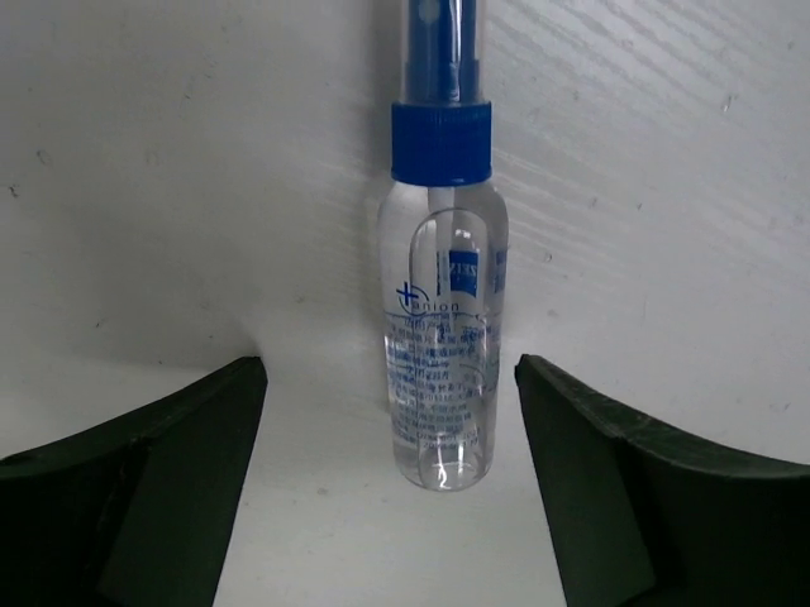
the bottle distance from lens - 11.4 centimetres
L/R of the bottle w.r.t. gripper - right
